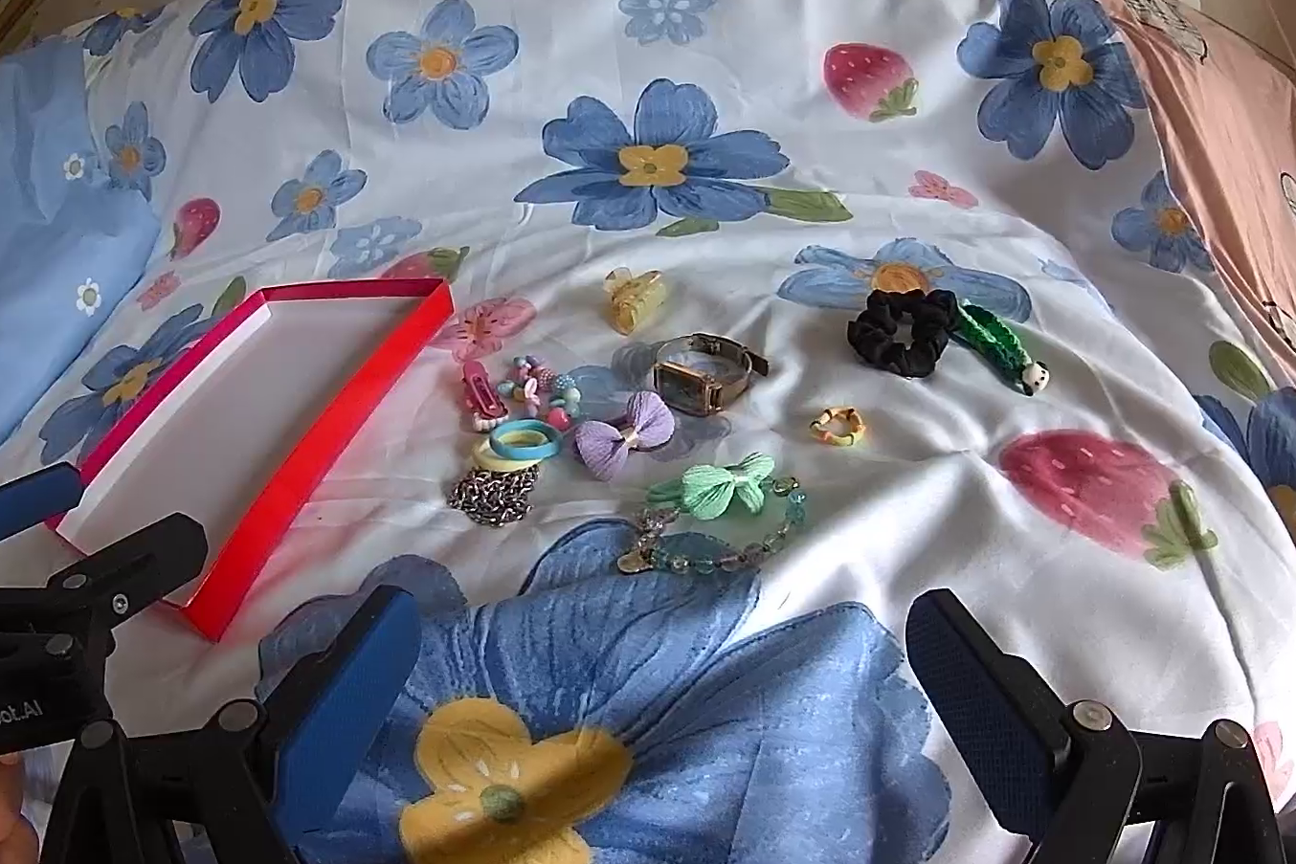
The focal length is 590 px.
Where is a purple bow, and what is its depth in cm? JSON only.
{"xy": [625, 436], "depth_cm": 27.5}
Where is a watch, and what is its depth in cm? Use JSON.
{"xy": [702, 379], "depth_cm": 30.2}
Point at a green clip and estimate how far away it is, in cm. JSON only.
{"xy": [1003, 345], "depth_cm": 31.1}
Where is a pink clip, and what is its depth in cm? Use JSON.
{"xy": [481, 388], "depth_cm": 33.6}
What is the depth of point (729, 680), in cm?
17.7
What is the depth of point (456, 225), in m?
0.550
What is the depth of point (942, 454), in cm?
24.0
